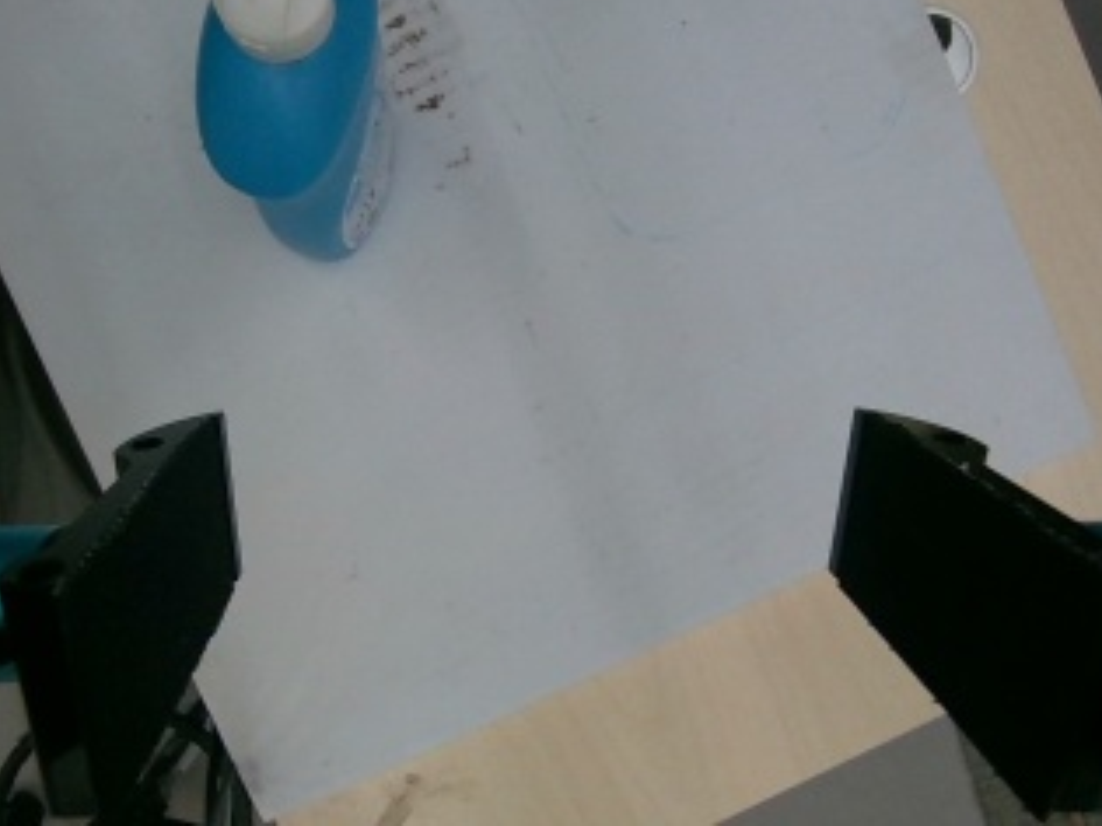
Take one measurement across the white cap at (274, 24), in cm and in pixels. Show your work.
Actual size ≈ 2.9 cm
Endpoints: (225, 24), (330, 24)
Size in the image = 330 − 225 = 105 px
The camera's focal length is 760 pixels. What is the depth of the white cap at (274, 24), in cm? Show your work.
Distance = focal length × actual size ÷ size in the image = 760 × 2.9 ÷ 105 = 21.0 cm
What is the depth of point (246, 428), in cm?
39.6
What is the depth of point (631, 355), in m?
0.40
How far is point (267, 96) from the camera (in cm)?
22.6
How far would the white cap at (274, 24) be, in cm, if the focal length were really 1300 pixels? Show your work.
Distance = focal length × actual size ÷ size in the image = 1300 × 2.9 ÷ 105 = 35.9 cm
